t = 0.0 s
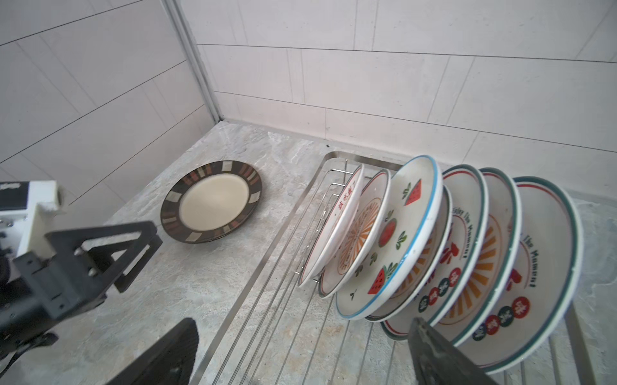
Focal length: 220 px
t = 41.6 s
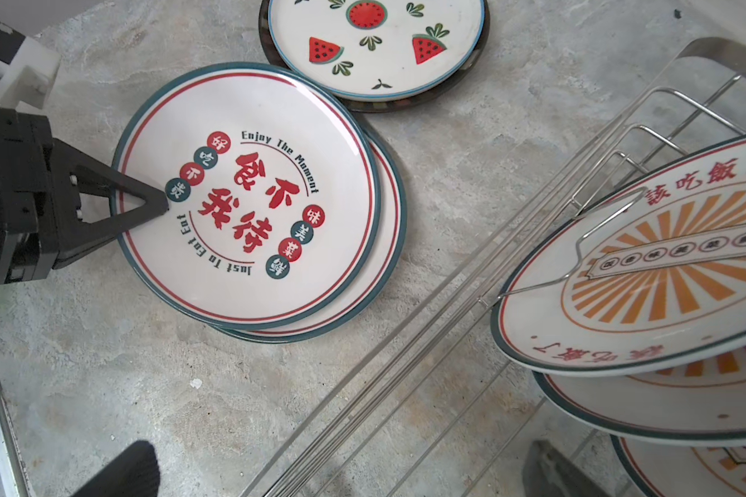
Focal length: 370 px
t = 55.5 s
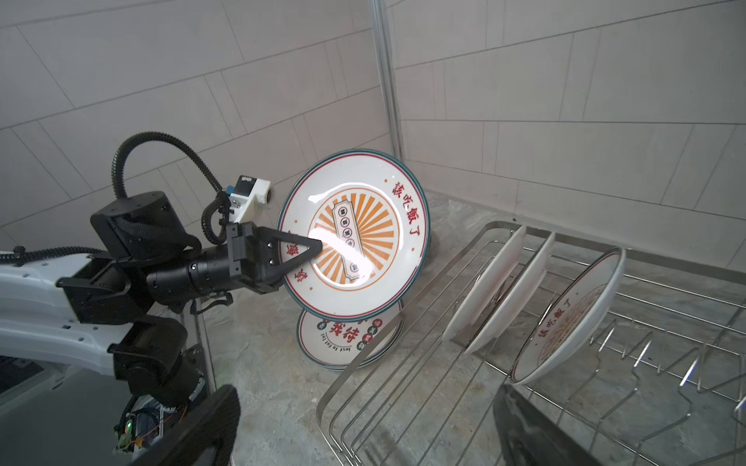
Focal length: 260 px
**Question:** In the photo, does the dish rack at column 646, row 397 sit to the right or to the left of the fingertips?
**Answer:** right

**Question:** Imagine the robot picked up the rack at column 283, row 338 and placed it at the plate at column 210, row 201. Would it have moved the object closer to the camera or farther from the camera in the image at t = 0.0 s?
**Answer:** farther

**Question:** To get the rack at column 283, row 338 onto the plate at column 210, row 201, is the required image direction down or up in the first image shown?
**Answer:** up

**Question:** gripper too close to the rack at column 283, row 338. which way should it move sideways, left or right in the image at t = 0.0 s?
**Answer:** right

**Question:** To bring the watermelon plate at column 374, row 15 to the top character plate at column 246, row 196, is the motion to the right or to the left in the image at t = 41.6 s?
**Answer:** left

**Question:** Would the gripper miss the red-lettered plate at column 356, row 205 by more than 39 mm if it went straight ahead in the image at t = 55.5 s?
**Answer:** no

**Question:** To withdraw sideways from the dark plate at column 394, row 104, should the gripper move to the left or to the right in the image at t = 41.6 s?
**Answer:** left

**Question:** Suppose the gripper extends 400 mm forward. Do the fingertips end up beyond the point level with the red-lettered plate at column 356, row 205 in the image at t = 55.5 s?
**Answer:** yes

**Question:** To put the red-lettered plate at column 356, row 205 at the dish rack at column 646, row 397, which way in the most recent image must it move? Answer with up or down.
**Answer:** down

